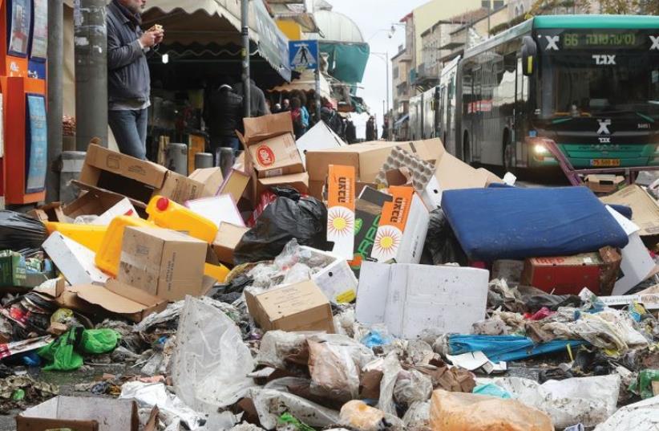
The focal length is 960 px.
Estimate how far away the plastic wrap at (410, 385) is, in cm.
392.0
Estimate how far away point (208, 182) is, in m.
8.641
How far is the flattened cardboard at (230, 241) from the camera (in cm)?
700.8
